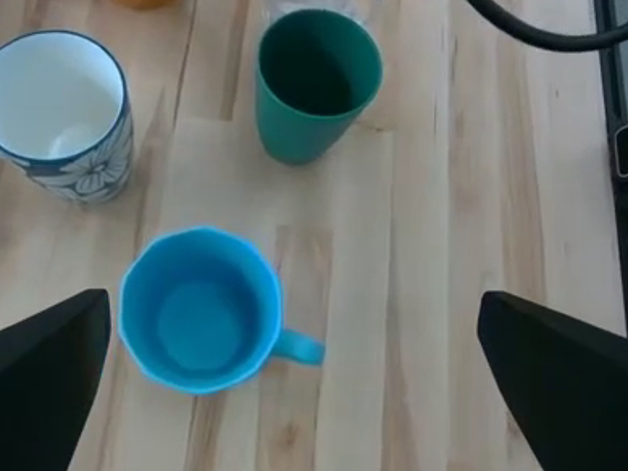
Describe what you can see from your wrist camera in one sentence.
Several cups stand on a light wooden surface between two dark gripper fingers, with a black cable at the upper right.
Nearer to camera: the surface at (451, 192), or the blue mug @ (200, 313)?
It's the blue mug @ (200, 313).
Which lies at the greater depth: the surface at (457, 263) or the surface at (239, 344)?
My answer is the surface at (457, 263).
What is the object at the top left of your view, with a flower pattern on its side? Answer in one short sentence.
It is a white cup with a dark blue rim and a blue floral pattern.
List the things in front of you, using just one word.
Cups
